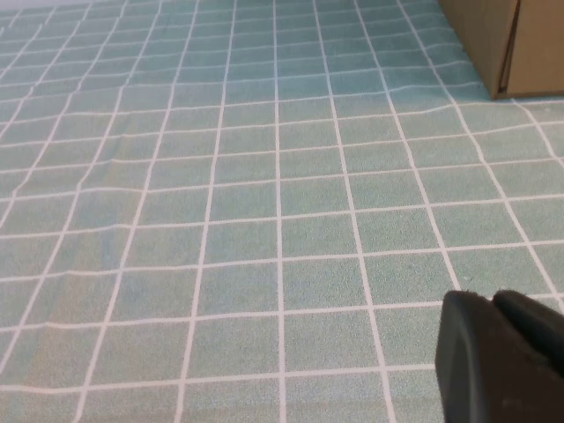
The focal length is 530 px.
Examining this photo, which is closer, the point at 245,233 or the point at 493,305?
the point at 493,305

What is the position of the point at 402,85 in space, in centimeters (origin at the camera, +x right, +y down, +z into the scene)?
(8.7, -9.7, 39.5)

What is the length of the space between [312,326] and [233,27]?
36.8cm

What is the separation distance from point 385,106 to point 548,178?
121 millimetres

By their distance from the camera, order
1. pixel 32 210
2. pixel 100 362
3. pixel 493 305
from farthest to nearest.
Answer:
1. pixel 32 210
2. pixel 100 362
3. pixel 493 305

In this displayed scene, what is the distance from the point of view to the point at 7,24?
2.021 feet

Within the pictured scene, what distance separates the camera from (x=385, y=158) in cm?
32.9

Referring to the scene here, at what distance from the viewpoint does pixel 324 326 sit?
0.783ft

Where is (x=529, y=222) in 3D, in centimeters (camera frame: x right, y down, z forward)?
(12.5, 0.3, 27.5)

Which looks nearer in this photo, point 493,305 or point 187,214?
point 493,305

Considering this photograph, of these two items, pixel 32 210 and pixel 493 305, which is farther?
pixel 32 210

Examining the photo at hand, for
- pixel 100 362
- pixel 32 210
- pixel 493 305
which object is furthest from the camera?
pixel 32 210

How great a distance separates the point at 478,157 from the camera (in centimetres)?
31.9

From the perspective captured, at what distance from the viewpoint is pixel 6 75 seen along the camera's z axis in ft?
1.639

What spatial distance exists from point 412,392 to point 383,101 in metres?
0.228

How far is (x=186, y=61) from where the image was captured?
1.554 ft

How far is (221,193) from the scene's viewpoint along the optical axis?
1.054 feet

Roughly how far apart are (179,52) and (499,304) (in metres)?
0.437

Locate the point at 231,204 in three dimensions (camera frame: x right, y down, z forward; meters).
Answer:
(-0.031, -0.007, 0.311)

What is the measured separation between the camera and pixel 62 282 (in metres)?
0.280

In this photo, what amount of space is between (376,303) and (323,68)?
0.244 metres

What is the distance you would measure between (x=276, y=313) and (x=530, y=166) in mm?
172

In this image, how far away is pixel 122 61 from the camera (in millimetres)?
490
